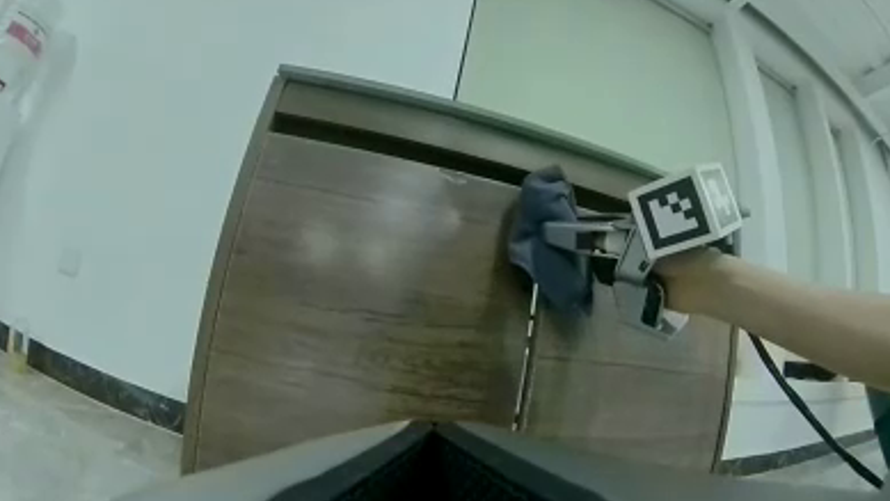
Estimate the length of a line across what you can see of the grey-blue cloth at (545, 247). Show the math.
Actual size ≈ 16.1 cm
Edges: (530, 175), (559, 309)
Apparent size = √((559 - 530)² + (309 - 175)²) = 137 px
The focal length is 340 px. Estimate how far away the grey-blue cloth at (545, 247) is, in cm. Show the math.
Distance = focal length × actual size / apparent size = 340 × 16.1 / 137 = 40.0 cm
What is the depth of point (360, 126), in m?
0.403
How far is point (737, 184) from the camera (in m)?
1.323
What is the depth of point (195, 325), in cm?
82.2
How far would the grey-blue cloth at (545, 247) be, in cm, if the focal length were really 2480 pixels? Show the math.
Distance = focal length × actual size / apparent size = 2480 × 16.1 / 137 = 291.4 cm
